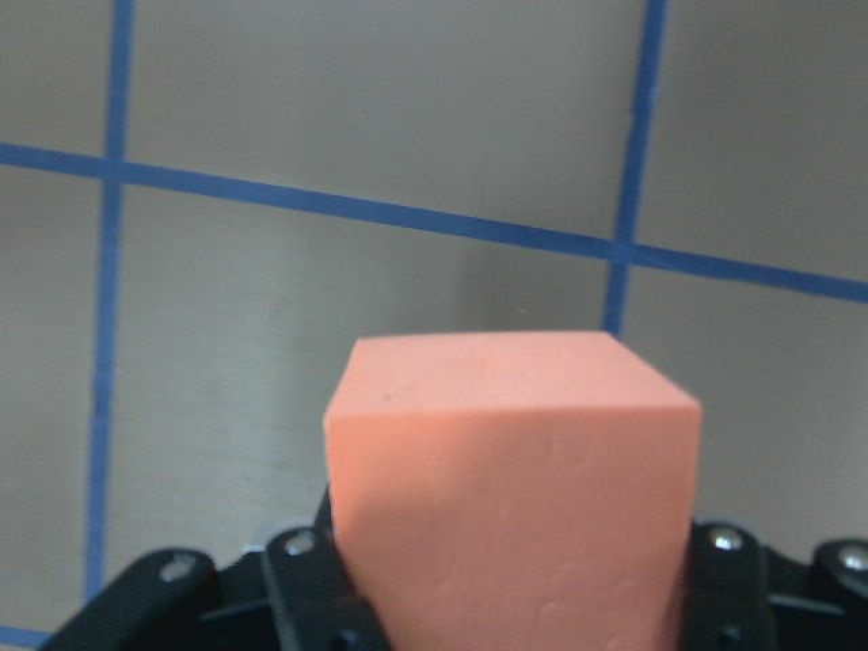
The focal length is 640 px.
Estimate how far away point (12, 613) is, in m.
0.299
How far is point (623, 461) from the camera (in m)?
0.108
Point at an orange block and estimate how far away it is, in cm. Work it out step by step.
Location: (513, 468)
Edge pixels: (331, 491), (692, 491)
Span in pixels = 692 - 331 = 361 px
True span ~ 6.2 cm
Distance = focal length * true span / span in pixels = 640 * 6.2 / 361 = 11.0 cm
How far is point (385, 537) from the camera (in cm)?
10.6
